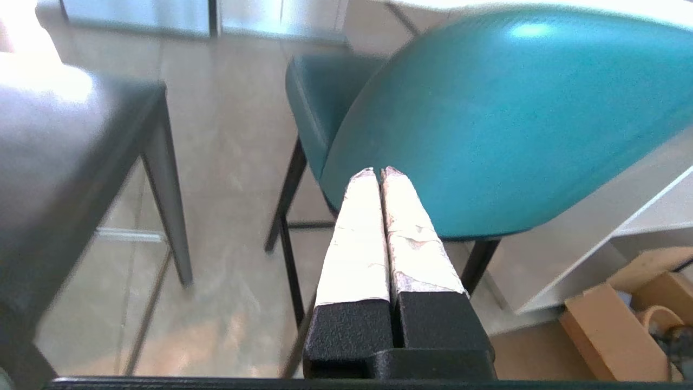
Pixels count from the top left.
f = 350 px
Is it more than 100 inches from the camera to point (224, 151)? No
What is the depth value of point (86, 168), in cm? 37.2 centimetres
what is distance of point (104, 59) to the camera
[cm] 153.8 centimetres
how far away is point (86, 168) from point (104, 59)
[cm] 152.6 centimetres
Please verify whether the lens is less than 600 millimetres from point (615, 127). Yes
